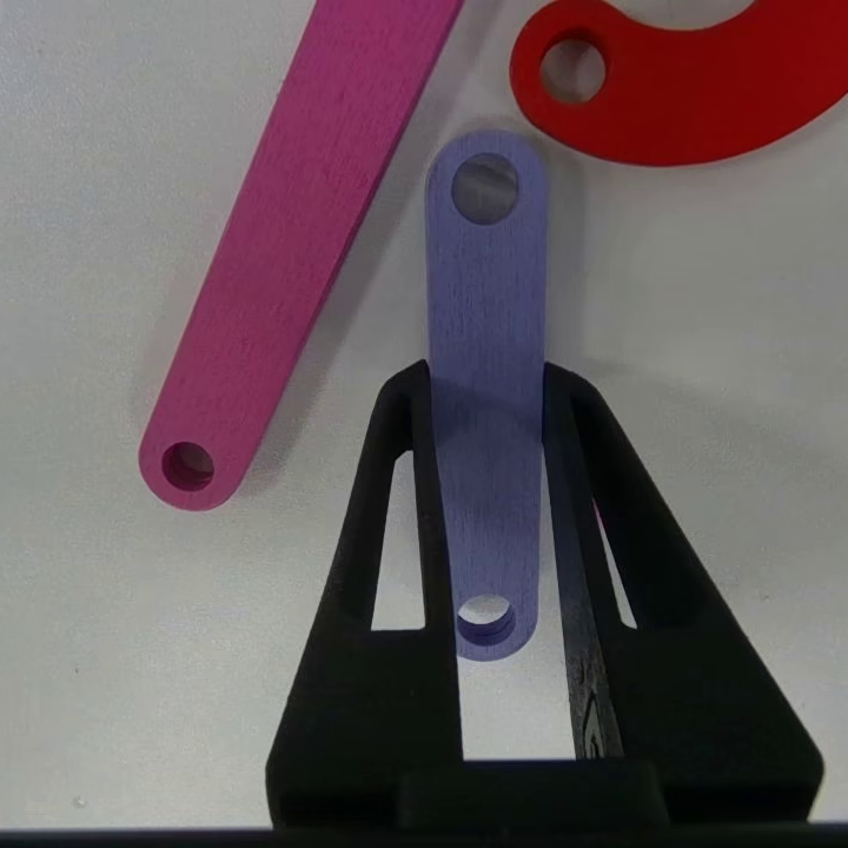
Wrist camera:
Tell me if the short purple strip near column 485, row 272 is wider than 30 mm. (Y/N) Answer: N
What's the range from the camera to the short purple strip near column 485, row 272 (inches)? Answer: Close to 4.3 in.
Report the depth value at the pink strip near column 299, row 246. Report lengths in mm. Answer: It's about 119 mm away.
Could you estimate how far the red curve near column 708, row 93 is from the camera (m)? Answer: Looks like 0.107 m.
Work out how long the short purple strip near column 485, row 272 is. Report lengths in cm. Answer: Approximately 8.4 cm.
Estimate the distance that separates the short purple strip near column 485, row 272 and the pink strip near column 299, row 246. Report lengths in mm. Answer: Roughly 31 mm in a straight line.
